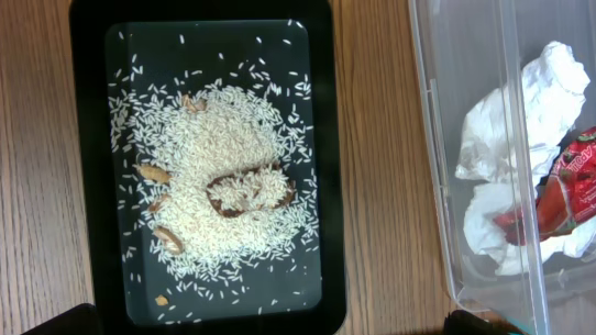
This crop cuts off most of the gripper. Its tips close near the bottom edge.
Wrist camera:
Does the end effector have to travel left to line up with the black tray at [232, 328]? Answer yes or no. -> yes
Does the end effector have to travel left to line up with the red wrapper at [584, 190]? Answer yes or no. -> no
distance camera the red wrapper at [584, 190]
(Unit: millimetres) No need to be exact. Just the number. -> 301
